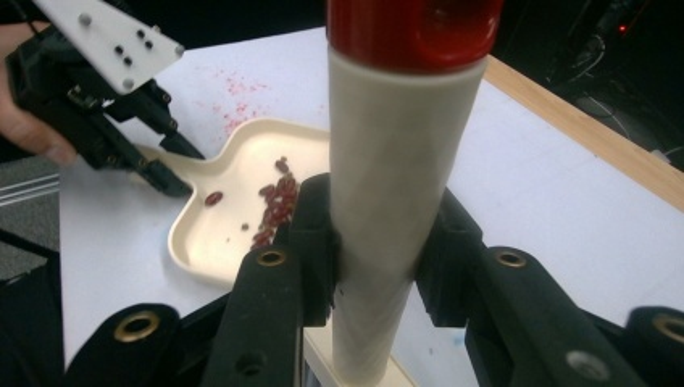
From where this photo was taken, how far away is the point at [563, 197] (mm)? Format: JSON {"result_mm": 330}
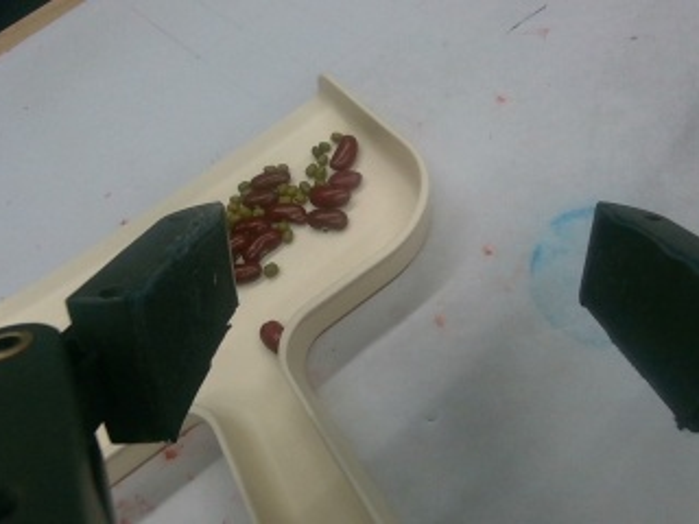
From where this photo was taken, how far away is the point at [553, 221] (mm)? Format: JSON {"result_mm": 151}
